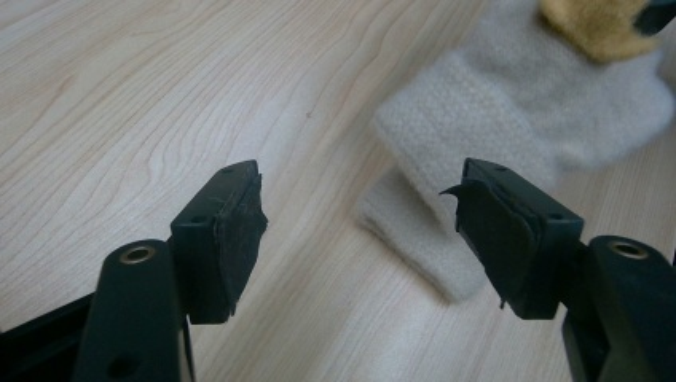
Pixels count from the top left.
Figure out whether the toy near (x=598, y=24) or the spot at pixel (x=161, y=89) is nearer the camera. Answer in a sentence.
Answer:
The toy near (x=598, y=24) is nearer the lens.
Checking: how far is the spot at pixel (x=592, y=81) from my camera right now? Tell me briefly.
Answer:
Somewhere near 125 mm.
How far is the spot at pixel (x=161, y=89) to the toy near (x=598, y=24)? Tell me briefly.
Answer:
207 mm or so.
Compute the depth of the spot at pixel (x=585, y=101) in camera coordinates. Answer in a sentence.
Answer:
I'd say 128 mm.
Who's farther from the camera here, the spot at pixel (x=579, y=118) or the spot at pixel (x=158, y=172)? Tell me briefly.
Answer:
Looks like the spot at pixel (x=158, y=172).
depth of the spot at pixel (x=204, y=179)
Answer in a sentence.
Answer:
The camera is 183 mm from the spot at pixel (x=204, y=179).
